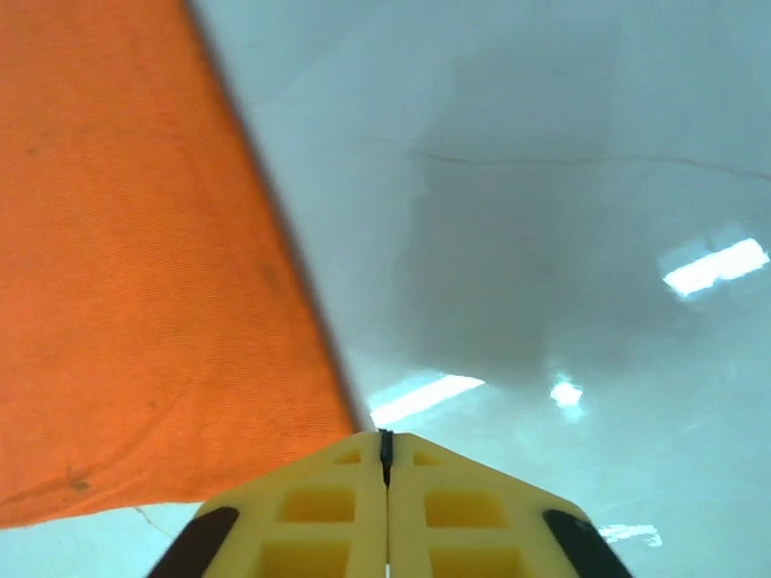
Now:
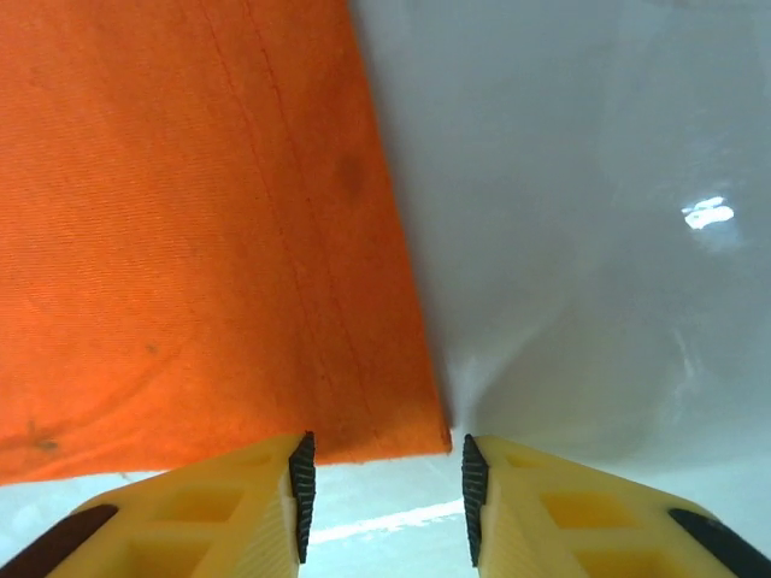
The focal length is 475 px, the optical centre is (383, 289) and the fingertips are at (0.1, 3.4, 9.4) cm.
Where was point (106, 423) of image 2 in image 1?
[123, 465]
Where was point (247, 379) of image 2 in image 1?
[220, 426]
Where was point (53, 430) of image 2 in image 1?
[85, 473]
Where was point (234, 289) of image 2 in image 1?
[206, 358]
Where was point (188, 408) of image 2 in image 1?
[181, 450]
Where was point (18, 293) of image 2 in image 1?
[57, 367]
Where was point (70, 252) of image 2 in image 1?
[92, 336]
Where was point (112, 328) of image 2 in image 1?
[124, 389]
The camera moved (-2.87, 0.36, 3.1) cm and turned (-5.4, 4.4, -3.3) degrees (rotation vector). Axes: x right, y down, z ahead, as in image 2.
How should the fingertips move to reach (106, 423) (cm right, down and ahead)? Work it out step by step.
In image 1: (123, 465)
Lens distortion: small
Without the rotation = (123, 465) rotated by (5.4, -4.4, 3.3) degrees = (73, 406)
Disparity in x = 73 − 106 = -33 px
Pixels from centre = 73 − 383 = -310 px
Depth = (focal length × move right − pixels from centre × move ahead) / disparity = (475 × (-2.87) − (-310) × 3.1) / (-33) = (-1363.25 − (-961)) / (-33) = -402.25 / (-33) = 12.2 cm
Right of the camera = (x − centre x) × depth / focal length = (106 − 383) × 12.2 / 475 = -7.1 cm
Down from the camera = (y − centre y) × depth / focal length = (423 − 289) × 12.2 / 475 = 3.4 cm
Offset = (right, down, depth) − fingertips = (-7.1, 3.4, 12.2) − (0.1, 3.4, 9.4) = (-7.2, 0.0, 2.8) cm
Between the fingers? no
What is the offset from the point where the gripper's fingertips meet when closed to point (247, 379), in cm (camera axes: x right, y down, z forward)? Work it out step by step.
In image 1: (220, 426)
Lens distortion: small
Without the rotation = (220, 426) rotated by (5.4, -4.4, 3.3) degrees = (176, 371)
Disparity in x = 176 − 247 = -71 px
Pixels from centre = 176 − 383 = -207 px
Depth = (focal length × move right − pixels from centre × move ahead) / disparity = (475 × (-2.87) − (-207) × 3.1) / (-71) = (-1363.25 − (-641.7)) / (-71) = -721.55 / (-71) = 10.2 cm
Right of the camera = (x − centre x) × depth / focal length = (247 − 383) × 10.2 / 475 = -2.9 cm
Down from the camera = (y − centre y) × depth / focal length = (379 − 289) × 10.2 / 475 = 1.9 cm
Offset = (right, down, depth) − fingertips = (-2.9, 1.9, 10.2) − (0.1, 3.4, 9.4) = (-3.0, -1.5, 0.8) cm
Between the fingers? maybe
